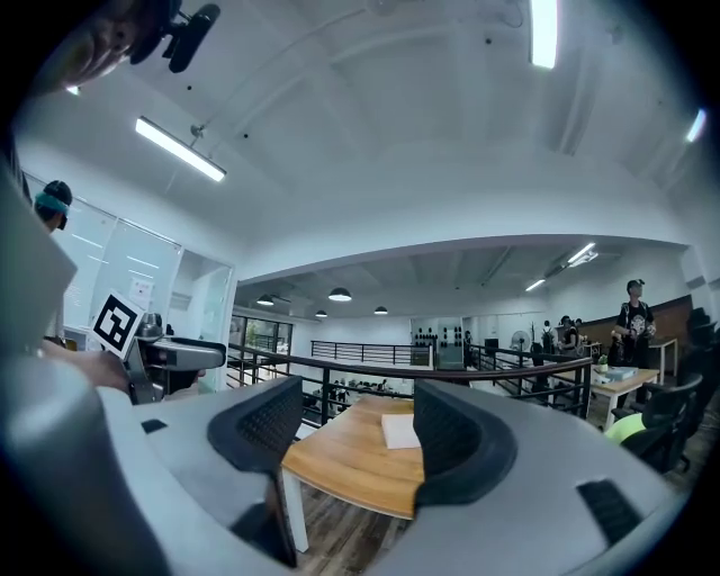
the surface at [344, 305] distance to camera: 788 centimetres
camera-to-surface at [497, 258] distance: 405 centimetres
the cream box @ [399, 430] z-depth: 68 centimetres
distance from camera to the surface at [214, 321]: 246 centimetres
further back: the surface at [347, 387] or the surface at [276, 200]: the surface at [276, 200]
